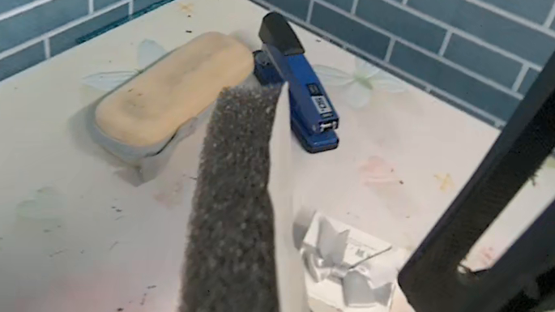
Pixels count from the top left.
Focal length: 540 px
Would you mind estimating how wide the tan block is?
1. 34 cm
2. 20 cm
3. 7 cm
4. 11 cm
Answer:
3
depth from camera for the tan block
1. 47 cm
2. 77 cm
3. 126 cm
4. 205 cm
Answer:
1
